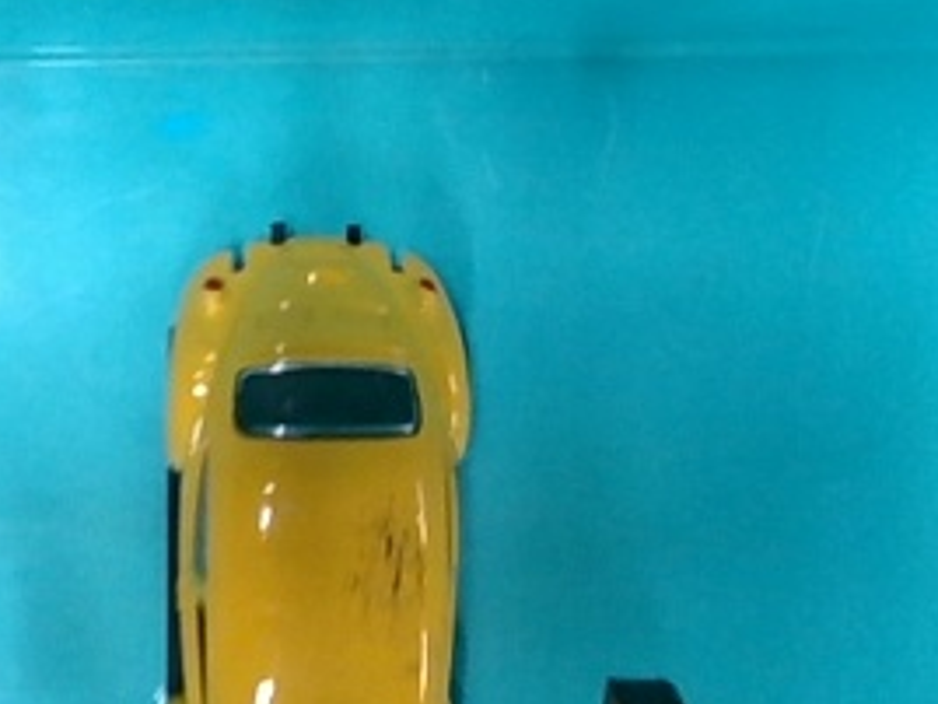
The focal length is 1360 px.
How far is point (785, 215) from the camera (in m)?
0.224
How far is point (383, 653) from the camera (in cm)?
18.2
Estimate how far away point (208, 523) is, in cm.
18.4
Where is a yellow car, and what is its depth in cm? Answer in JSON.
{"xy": [323, 404], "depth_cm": 18.2}
